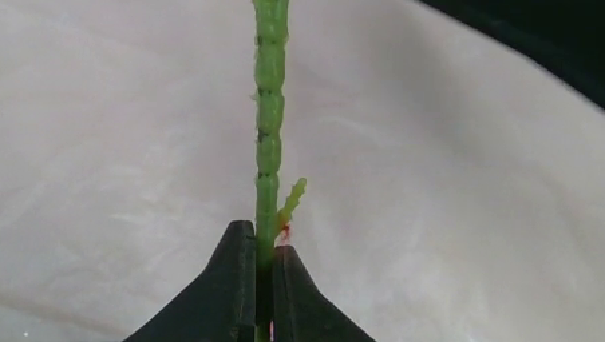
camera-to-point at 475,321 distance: 30 centimeters.
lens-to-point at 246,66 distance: 31 centimeters.
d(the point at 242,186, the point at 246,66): 7 centimeters.
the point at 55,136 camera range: 28 centimeters.
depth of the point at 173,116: 30 centimeters.
